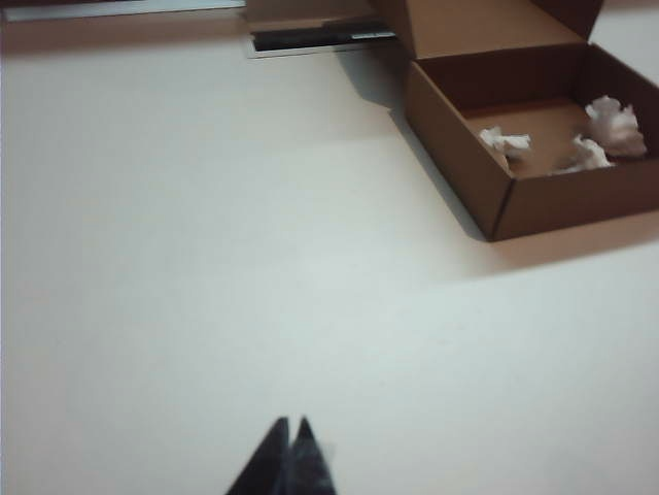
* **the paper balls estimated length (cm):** 6
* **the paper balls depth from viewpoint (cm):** 43
